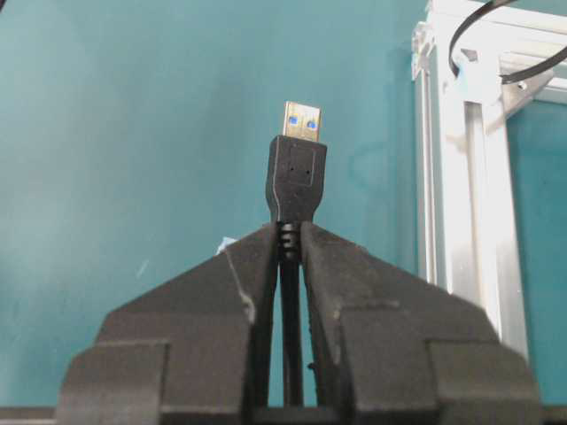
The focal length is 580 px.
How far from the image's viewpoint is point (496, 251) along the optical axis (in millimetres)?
215

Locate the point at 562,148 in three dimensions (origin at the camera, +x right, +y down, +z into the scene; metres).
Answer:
(0.133, -0.034, 0.271)

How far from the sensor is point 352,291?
9.1cm

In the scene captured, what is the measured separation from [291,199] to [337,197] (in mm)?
83

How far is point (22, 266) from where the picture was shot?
0.701 ft

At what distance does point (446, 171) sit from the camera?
22.5 centimetres

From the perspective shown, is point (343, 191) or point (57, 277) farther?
point (343, 191)

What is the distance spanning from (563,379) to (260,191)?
0.14m

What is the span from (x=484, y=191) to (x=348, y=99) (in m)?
0.08

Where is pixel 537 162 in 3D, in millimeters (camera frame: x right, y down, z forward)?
(119, -27, 266)

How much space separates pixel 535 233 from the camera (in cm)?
25.0

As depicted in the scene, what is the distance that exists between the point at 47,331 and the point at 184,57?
0.13 m

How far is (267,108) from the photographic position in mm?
258

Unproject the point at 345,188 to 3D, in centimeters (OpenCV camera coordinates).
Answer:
(2.8, -1.4, 24.7)

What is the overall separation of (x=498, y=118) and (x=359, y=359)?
0.19m

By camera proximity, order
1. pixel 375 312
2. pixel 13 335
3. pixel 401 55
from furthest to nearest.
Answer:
pixel 401 55 > pixel 13 335 > pixel 375 312

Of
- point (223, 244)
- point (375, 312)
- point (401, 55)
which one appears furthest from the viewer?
point (401, 55)

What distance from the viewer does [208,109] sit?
0.25 meters

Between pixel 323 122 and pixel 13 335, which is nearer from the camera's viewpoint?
pixel 13 335

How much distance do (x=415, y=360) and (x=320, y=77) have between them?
0.21m

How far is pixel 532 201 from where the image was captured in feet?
0.84

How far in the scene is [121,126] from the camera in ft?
0.80

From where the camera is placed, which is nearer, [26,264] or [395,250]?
[26,264]
